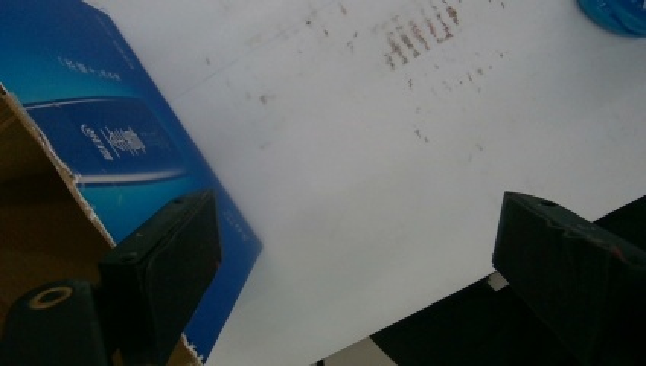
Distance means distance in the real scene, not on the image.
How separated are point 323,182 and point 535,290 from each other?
0.24m

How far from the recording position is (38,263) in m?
0.22

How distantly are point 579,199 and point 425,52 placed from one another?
0.21 metres

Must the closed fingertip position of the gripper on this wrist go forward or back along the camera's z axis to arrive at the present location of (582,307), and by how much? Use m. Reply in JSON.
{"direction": "back", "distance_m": 0.047}

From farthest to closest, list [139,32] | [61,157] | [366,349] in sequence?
[366,349], [139,32], [61,157]

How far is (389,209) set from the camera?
0.32 m

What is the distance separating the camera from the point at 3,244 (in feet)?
0.66

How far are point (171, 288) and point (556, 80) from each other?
0.35m

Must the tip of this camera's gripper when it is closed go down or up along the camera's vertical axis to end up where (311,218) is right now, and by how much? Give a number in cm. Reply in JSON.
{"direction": "down", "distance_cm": 2.7}

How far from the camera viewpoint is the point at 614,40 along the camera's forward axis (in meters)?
0.29

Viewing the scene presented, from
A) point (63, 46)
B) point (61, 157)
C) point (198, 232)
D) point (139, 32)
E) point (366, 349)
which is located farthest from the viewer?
point (366, 349)

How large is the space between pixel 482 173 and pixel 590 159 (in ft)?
0.34

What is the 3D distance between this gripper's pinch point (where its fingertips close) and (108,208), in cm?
12.1

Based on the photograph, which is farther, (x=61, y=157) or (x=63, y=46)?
(x=63, y=46)

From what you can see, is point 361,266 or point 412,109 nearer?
point 412,109

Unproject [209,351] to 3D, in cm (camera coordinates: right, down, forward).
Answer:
(-6.2, 9.1, 17.8)

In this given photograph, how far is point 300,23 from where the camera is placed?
0.939ft

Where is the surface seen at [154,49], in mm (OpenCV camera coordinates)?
(-149, -118, 289)

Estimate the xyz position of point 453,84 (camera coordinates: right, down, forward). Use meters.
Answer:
(0.117, -0.089, 0.297)

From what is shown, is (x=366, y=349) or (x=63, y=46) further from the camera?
(x=366, y=349)

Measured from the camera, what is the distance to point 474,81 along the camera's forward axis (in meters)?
0.30

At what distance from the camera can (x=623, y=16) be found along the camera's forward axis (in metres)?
0.26

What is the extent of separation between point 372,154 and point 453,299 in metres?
0.27

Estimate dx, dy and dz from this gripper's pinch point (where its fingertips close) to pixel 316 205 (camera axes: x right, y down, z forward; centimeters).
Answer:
(-1.7, 1.3, 20.4)

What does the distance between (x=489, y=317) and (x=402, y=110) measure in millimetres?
328

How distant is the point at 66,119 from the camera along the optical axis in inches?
6.37

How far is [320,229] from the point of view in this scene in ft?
1.06
